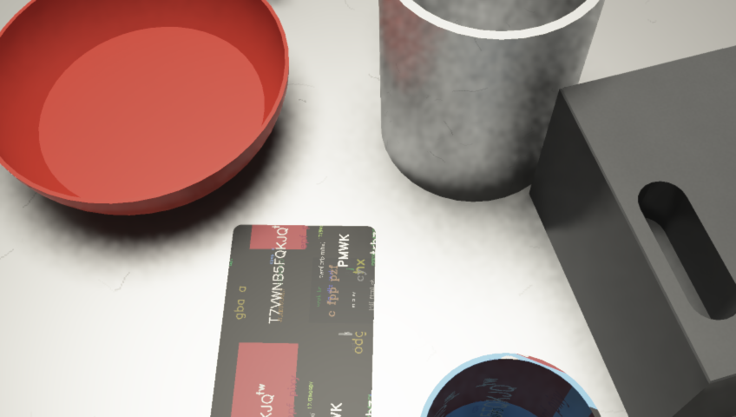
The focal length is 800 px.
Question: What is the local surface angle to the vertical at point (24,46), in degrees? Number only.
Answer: 20

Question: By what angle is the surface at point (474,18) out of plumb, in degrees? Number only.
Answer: 0

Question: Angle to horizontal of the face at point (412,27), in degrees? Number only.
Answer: 90

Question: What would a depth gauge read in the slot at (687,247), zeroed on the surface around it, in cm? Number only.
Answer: 2

